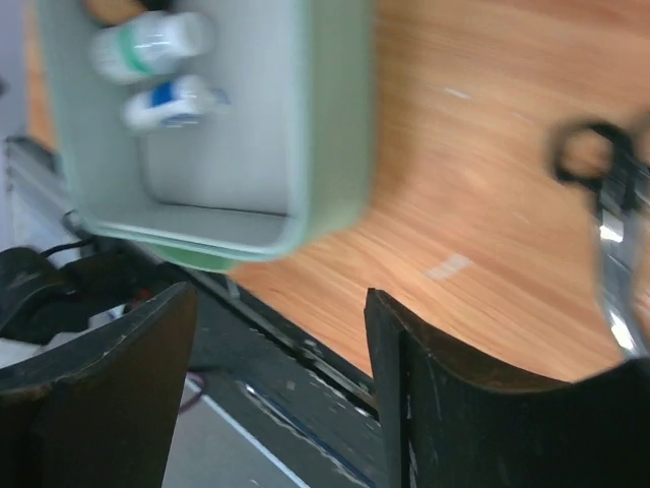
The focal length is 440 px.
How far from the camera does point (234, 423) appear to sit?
0.451 metres

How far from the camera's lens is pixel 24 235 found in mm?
629

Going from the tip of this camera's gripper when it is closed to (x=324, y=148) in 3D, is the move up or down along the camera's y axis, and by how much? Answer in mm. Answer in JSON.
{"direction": "up", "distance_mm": 69}

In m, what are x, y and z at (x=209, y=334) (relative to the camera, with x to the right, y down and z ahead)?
(-0.118, 0.093, 0.438)

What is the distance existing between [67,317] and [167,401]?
0.351 metres

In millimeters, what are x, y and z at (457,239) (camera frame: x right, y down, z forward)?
(81, -3, 274)

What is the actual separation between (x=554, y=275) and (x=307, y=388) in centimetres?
22.3

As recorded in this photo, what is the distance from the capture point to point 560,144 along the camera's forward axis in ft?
0.761

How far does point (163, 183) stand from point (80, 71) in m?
0.115

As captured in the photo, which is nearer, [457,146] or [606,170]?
[606,170]

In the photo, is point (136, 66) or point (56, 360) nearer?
point (56, 360)

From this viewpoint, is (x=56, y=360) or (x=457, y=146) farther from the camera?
(x=457, y=146)

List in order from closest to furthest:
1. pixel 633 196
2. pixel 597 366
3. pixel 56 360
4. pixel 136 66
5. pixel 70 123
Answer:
pixel 56 360 → pixel 633 196 → pixel 597 366 → pixel 136 66 → pixel 70 123

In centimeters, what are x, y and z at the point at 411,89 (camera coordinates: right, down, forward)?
(5.2, -9.3, 26.5)

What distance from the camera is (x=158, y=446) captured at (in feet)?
0.341

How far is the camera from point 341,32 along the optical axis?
23.8cm

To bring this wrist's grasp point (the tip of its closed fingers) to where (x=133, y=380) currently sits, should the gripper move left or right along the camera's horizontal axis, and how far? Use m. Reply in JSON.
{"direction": "left", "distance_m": 0.024}

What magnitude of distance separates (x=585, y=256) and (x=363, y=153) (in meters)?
0.137

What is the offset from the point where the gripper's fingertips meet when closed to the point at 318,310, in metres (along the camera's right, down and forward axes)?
(0.010, 0.036, 0.202)

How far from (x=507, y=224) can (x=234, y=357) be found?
28.5 centimetres

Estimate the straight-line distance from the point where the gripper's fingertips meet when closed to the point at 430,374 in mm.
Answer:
81

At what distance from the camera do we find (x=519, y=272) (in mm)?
260

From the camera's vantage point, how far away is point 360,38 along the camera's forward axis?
257 mm

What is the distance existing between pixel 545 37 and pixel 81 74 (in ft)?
1.129

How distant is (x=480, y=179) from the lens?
25.8cm

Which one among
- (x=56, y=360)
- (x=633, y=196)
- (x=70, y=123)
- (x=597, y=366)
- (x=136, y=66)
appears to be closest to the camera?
(x=56, y=360)

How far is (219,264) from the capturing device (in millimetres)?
311
